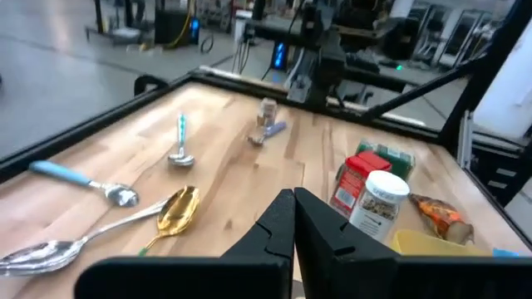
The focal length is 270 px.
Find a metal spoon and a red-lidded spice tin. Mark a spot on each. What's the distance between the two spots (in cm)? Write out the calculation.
Metal spoon: pixel (119, 193), depth ~ 34.3 cm
Red-lidded spice tin: pixel (366, 162), depth ~ 38.0 cm
Gap in the image plane ~ 33.3 cm
Depth gap = 38.0 - 34.3 = 3.7 cm
Total distance = sqrt(gap in the image plane**2 + depth gap**2) = sqrt(33.3**2 + 3.7**2) = 33.5 cm
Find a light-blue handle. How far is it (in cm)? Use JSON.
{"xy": [45, 167], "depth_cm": 34.9}
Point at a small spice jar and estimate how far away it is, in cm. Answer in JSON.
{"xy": [386, 190], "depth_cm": 28.1}
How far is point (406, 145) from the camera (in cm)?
67.7
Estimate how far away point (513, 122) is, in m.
3.49
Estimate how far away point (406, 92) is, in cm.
69.7
